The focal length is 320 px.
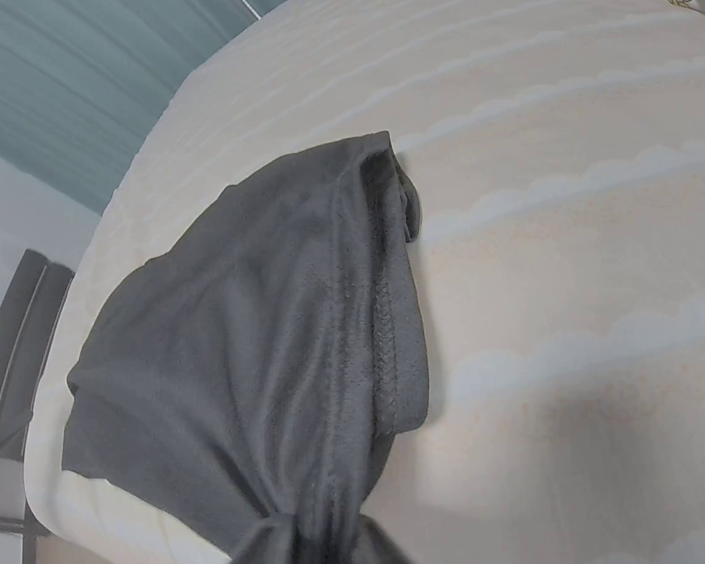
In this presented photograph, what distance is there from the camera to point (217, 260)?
21.9 centimetres

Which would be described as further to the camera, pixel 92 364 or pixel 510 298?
pixel 92 364

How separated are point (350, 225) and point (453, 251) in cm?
5.4

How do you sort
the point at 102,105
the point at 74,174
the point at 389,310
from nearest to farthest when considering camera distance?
the point at 389,310 → the point at 102,105 → the point at 74,174

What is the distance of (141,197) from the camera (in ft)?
1.54

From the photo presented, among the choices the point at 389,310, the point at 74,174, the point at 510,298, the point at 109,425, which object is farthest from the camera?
the point at 74,174

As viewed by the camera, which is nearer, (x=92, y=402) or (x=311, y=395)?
(x=311, y=395)

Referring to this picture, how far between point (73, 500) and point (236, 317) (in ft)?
0.87

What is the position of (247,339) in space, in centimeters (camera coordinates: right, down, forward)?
(-5.7, 3.0, 16.7)

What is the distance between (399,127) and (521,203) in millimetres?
108

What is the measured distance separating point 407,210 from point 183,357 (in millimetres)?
161

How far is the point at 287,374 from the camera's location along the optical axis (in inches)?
5.61

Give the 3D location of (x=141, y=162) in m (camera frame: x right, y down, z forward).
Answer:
(-0.478, -0.304, 0.654)

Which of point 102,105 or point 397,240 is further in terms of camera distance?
point 102,105

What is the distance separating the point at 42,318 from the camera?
1.31m

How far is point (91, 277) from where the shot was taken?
0.43 metres

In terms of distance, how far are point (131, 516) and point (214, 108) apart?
58.0 cm

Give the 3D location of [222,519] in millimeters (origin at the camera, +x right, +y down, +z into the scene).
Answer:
(-64, 116, 122)

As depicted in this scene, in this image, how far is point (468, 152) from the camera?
0.17 m

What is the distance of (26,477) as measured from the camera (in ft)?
0.86

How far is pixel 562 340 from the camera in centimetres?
10.1

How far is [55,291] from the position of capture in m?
1.43

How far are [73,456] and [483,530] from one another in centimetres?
32.1
